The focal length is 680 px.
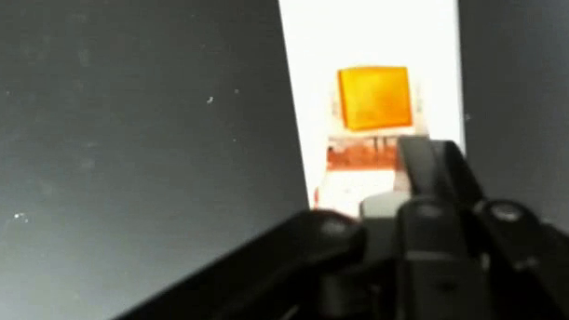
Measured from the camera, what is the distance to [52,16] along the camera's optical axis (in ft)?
0.851

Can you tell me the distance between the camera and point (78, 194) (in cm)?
29.2

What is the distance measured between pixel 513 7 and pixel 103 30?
147mm

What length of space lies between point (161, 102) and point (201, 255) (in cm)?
6.8

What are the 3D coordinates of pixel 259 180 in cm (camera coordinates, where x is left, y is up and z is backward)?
(1.0, -0.7, -26.4)

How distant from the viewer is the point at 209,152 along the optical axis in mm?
265

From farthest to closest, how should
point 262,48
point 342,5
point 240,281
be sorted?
point 262,48
point 342,5
point 240,281

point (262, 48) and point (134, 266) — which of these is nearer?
point (262, 48)

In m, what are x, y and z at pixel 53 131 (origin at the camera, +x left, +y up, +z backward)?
(0.094, 0.012, -0.282)

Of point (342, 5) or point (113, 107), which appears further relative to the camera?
point (113, 107)

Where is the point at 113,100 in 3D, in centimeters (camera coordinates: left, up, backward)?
(6.7, 2.3, -26.8)

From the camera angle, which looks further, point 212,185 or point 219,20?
point 212,185

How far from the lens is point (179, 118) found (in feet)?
0.863

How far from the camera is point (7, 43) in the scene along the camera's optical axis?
27.0cm

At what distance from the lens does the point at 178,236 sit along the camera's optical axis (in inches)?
11.30

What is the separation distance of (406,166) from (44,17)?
0.170 metres

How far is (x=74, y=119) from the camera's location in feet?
0.906

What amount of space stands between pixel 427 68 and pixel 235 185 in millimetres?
105

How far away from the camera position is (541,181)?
0.235 m

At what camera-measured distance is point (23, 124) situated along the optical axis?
28.4cm

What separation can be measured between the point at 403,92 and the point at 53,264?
0.634 ft

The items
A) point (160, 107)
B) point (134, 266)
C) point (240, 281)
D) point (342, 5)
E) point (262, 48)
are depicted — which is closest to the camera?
point (240, 281)

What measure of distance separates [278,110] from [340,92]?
2.17 inches
